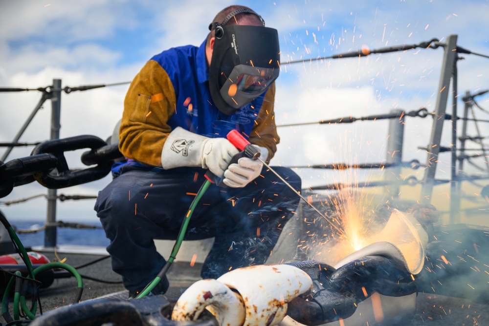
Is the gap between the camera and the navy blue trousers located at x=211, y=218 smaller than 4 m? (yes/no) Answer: yes
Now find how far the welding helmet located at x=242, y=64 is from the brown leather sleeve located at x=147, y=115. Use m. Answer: Estimated: 0.34 m.
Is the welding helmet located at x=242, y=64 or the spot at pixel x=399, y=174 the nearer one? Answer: The nearer one is the welding helmet located at x=242, y=64.
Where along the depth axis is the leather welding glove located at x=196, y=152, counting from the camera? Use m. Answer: The camera is 1.73 m from the leather welding glove located at x=196, y=152.
